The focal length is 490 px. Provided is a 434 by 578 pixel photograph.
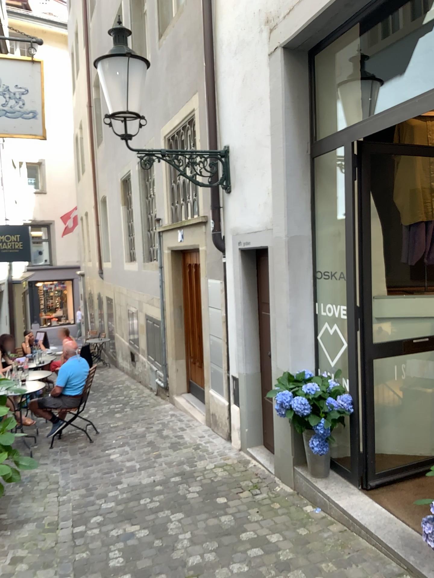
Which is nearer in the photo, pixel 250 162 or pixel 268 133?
pixel 268 133

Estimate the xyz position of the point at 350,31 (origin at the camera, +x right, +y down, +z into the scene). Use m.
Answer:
(0.95, -1.84, 3.50)

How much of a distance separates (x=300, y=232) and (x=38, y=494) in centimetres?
306

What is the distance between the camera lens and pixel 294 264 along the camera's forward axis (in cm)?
367

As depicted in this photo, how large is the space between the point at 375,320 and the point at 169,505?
7.06 feet

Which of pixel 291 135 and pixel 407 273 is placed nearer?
pixel 291 135

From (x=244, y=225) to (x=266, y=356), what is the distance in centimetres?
125

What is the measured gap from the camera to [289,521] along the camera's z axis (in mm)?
3221

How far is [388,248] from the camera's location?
164 inches

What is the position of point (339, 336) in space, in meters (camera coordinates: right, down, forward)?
(0.94, 0.38, 3.78)

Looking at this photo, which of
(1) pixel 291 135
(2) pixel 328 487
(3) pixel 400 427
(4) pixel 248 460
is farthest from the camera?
(4) pixel 248 460

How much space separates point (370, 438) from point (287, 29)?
2873 millimetres

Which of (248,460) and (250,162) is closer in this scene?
(250,162)

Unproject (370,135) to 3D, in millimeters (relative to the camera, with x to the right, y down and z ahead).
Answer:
(1074, -1068, 3412)

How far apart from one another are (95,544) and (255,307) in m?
2.36

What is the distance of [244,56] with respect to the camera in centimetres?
412

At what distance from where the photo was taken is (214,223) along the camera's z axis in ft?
16.1

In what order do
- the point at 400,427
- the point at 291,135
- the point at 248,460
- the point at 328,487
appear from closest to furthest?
the point at 328,487
the point at 291,135
the point at 400,427
the point at 248,460

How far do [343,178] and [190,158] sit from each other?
174cm

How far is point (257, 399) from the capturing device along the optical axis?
15.2 ft

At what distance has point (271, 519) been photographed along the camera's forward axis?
3.27 meters

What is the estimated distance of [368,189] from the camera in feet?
10.8

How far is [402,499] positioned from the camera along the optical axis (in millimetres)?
3211
